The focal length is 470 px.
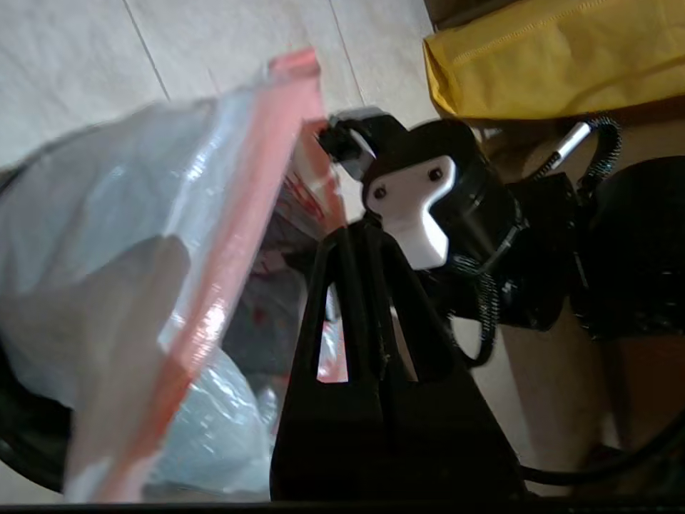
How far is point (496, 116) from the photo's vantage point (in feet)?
2.21

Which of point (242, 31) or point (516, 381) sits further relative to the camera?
point (516, 381)

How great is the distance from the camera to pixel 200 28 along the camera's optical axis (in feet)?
1.59

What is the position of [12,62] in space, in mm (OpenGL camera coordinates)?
(-288, 170, -390)

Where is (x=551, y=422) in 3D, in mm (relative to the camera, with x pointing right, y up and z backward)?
(508, -403, -1156)

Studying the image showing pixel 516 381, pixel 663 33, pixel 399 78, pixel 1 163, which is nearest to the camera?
pixel 1 163

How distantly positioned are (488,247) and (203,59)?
423 millimetres

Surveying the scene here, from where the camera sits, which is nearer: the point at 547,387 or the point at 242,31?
the point at 242,31

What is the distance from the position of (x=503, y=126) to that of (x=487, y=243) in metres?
0.65

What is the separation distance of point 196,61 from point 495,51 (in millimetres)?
372

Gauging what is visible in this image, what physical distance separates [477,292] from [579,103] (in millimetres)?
532

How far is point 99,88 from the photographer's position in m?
0.43

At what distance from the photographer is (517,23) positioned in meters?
0.58

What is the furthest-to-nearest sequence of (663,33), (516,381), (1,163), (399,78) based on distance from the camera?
(516,381), (399,78), (663,33), (1,163)

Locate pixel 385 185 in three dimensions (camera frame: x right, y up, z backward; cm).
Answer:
(1.6, 2.7, -17.8)

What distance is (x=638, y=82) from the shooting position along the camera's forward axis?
1.840ft

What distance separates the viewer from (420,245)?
0.542 feet

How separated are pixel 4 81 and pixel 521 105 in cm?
59.5

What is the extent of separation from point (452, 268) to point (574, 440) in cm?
128.6

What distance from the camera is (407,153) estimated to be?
0.18 metres

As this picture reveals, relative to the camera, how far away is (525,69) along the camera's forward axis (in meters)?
0.60

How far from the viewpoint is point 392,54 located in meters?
0.64
